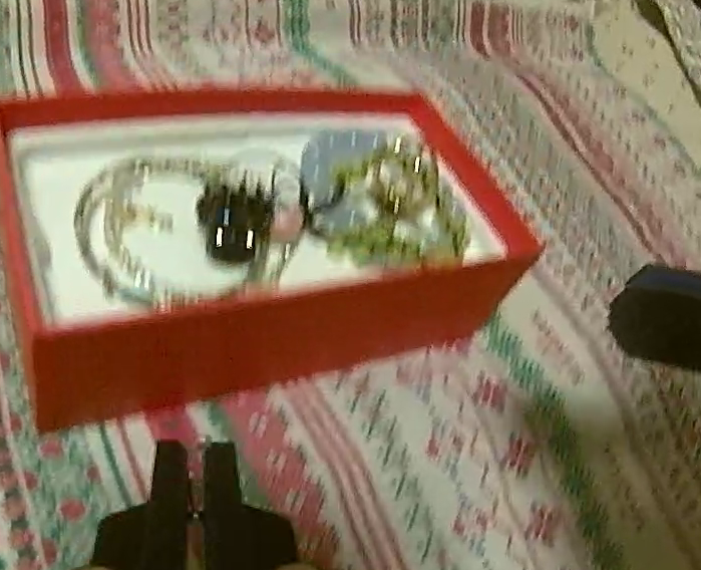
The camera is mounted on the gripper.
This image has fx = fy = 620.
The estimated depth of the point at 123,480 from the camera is 0.165 meters.
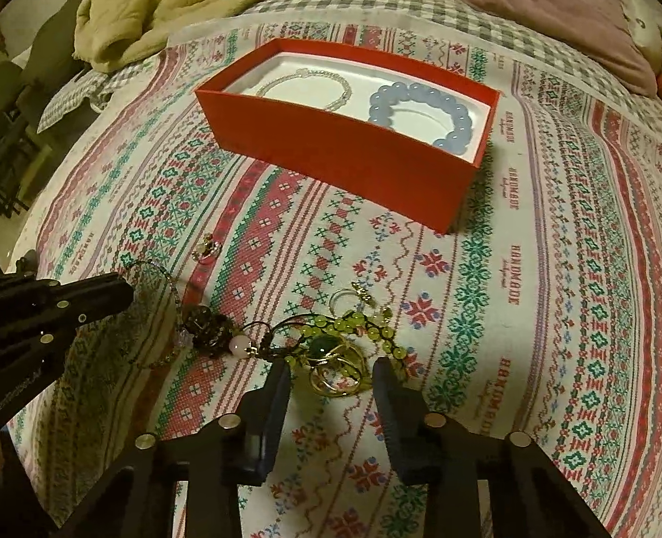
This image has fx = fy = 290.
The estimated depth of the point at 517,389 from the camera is 0.114 meters.
